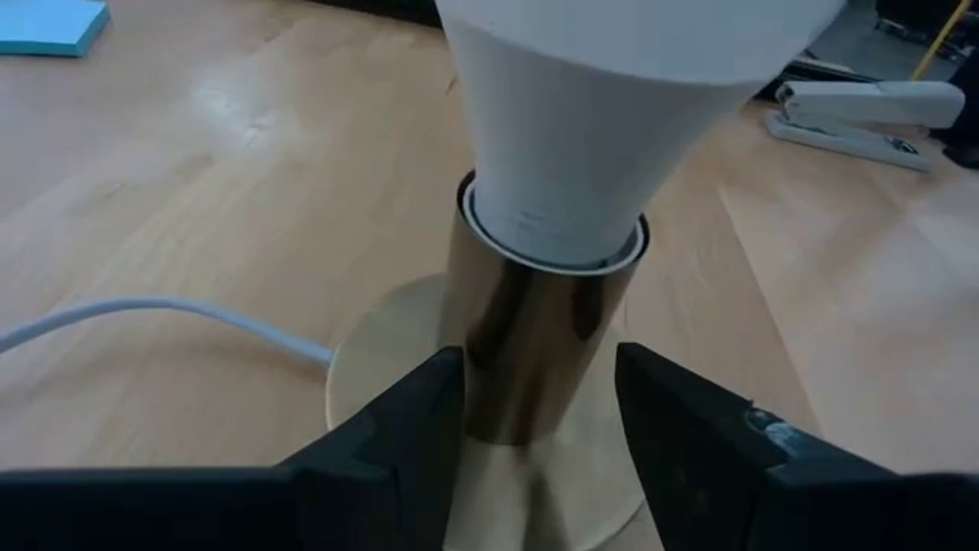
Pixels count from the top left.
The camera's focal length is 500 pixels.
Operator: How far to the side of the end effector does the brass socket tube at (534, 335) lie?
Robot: left by 2 millimeters
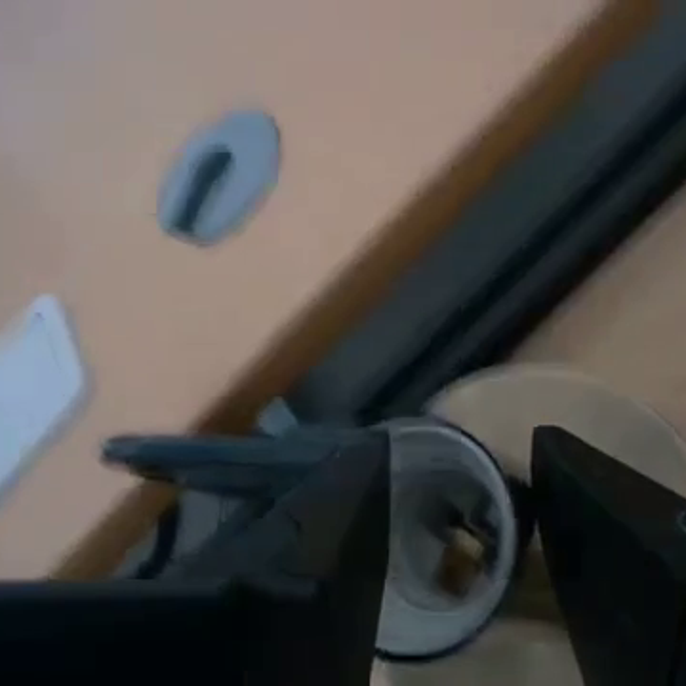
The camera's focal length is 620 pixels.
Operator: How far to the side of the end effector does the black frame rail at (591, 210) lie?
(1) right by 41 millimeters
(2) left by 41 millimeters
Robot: 1
